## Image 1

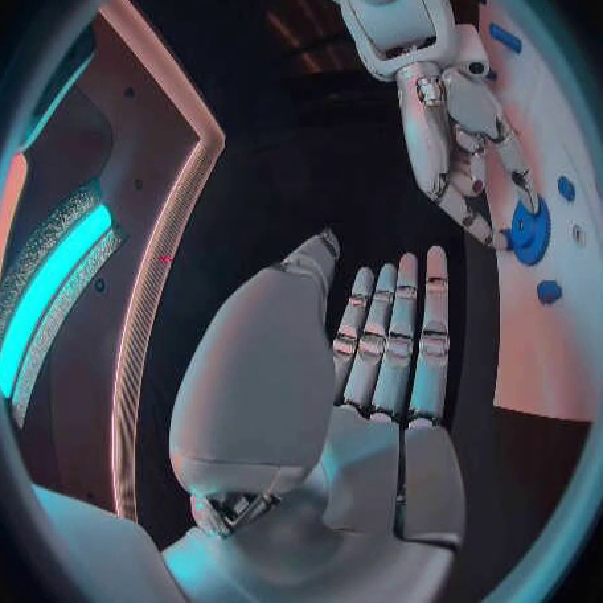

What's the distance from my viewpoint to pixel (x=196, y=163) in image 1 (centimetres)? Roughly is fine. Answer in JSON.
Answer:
{"estimate_cm": 114}
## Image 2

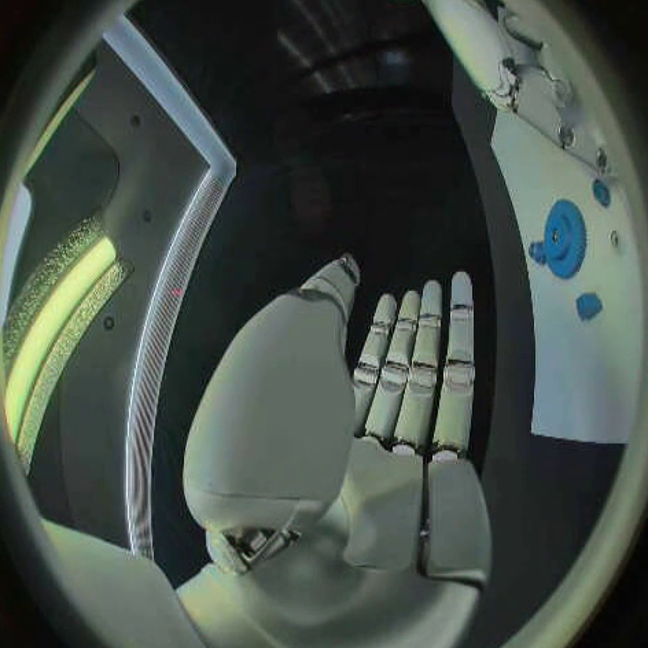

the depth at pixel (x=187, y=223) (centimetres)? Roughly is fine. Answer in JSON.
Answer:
{"estimate_cm": 105}
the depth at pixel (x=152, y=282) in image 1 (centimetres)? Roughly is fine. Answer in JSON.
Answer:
{"estimate_cm": 99}
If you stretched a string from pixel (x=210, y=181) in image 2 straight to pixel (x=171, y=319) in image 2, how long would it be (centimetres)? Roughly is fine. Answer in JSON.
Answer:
{"estimate_cm": 89}
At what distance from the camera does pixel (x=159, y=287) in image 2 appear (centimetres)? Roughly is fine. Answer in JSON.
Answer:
{"estimate_cm": 93}
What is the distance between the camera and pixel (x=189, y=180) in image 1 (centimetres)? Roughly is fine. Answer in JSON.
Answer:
{"estimate_cm": 111}
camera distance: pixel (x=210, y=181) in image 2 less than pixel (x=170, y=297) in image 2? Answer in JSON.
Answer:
{"estimate": false}
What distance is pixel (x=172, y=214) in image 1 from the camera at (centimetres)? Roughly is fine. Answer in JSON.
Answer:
{"estimate_cm": 105}
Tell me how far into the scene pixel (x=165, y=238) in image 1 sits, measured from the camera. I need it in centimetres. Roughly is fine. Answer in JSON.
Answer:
{"estimate_cm": 103}
